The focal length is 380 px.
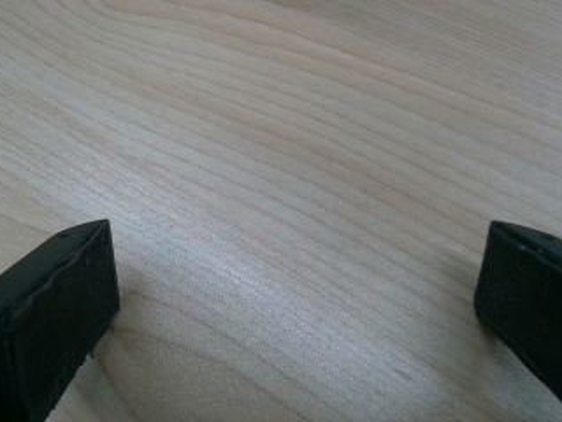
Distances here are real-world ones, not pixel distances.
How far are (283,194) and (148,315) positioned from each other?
0.05 metres

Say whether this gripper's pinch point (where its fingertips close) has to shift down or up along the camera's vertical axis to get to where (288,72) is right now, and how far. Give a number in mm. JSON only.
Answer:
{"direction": "up", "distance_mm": 53}

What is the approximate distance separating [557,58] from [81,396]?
0.18 m

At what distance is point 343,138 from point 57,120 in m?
0.09

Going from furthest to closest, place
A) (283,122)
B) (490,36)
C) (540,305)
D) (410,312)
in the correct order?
(490,36) > (283,122) > (410,312) > (540,305)

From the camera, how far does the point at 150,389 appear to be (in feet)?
0.28

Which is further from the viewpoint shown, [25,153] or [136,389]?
[25,153]

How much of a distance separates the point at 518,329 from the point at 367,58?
0.10 metres

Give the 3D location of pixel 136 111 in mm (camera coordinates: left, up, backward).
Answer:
(47, 32, -121)

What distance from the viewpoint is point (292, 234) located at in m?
0.10

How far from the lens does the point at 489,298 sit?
0.09m

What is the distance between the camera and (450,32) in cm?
14.4

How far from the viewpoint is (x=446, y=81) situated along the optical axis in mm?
130

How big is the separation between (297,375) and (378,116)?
81 mm

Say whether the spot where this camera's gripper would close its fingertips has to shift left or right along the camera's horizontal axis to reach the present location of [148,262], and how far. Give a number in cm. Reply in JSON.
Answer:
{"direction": "left", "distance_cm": 3.8}

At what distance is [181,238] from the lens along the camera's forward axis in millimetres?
102

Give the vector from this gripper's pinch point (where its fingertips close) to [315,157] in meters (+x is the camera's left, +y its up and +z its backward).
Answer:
(-0.007, 0.022, -0.002)

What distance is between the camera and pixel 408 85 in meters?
0.13

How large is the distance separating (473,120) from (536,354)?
0.08m

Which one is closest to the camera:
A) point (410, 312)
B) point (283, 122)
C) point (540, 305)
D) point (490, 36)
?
point (540, 305)

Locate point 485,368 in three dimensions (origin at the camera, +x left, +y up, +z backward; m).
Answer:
(-0.047, -0.036, -0.090)

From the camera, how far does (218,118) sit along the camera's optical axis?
120mm

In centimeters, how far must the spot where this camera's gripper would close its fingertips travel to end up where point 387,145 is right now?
4.0

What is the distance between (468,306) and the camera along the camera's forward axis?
3.83 inches

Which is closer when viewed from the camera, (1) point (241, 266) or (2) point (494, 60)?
(1) point (241, 266)

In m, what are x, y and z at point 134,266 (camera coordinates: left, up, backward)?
(0.038, -0.014, -0.098)

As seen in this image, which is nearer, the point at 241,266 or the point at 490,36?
the point at 241,266
